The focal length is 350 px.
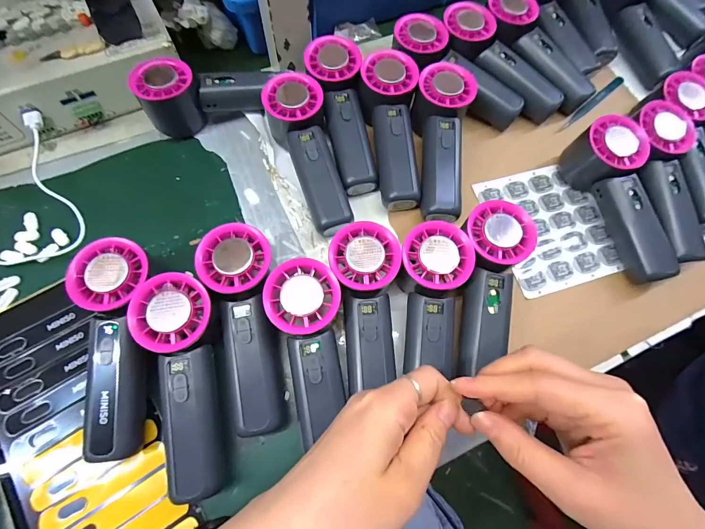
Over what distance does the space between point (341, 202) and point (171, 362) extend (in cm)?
18.7

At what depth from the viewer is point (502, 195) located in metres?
0.358

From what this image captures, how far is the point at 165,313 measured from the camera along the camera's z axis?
0.821 ft

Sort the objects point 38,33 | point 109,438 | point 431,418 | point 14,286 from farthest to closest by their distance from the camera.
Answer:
point 38,33 → point 14,286 → point 109,438 → point 431,418

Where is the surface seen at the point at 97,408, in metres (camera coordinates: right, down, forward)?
(-0.180, 0.102, 0.247)

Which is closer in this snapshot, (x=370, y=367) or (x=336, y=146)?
(x=370, y=367)

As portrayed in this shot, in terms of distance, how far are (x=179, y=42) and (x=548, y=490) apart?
0.572 meters

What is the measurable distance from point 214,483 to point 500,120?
1.387 ft

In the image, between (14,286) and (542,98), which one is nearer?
(14,286)

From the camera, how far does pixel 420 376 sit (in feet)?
0.635

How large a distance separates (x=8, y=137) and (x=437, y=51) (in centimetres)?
44.3

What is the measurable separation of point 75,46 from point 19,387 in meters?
0.313

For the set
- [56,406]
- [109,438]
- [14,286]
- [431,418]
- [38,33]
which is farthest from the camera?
[38,33]

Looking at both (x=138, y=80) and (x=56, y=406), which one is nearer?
(x=56, y=406)

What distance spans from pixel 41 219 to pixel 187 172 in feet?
0.464

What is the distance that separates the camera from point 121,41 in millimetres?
342

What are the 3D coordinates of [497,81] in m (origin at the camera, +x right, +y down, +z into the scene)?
(0.156, -0.197, 0.375)

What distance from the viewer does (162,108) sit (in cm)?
34.0

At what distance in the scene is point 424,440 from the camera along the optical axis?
0.180 metres

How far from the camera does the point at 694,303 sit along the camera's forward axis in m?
0.334

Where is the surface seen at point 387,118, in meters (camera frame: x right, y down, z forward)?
(0.034, -0.143, 0.340)

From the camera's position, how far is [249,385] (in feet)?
0.842

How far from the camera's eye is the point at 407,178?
32.6cm
